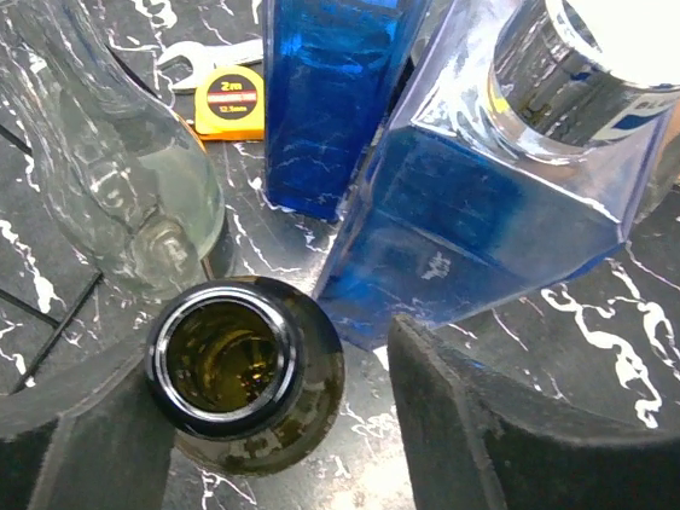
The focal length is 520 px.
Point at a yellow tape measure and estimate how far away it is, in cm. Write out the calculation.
Location: (228, 102)
Opposite edges: (228, 67), (228, 140)
Apparent size = 140 − 67 = 73 px
True size ≈ 5.8 cm
Depth = focal length × true size ÷ apparent size = 520 × 5.8 ÷ 73 = 41.3 cm
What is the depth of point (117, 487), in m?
0.089
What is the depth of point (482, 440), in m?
0.074
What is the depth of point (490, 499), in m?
0.071
